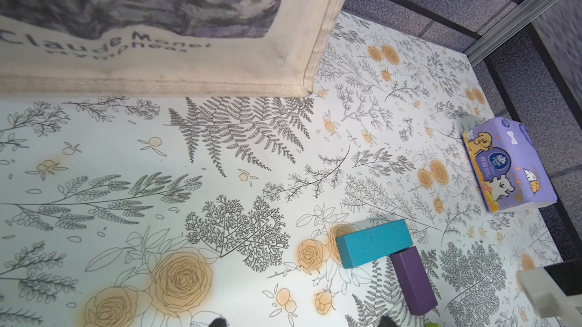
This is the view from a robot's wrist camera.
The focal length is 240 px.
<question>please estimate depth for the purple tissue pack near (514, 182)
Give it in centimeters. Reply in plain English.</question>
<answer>From the lens, the purple tissue pack near (514, 182) is about 34.5 cm away.</answer>
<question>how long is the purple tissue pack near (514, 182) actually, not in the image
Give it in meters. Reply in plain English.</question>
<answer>The longest visible dimension of the purple tissue pack near (514, 182) is 0.137 m.</answer>
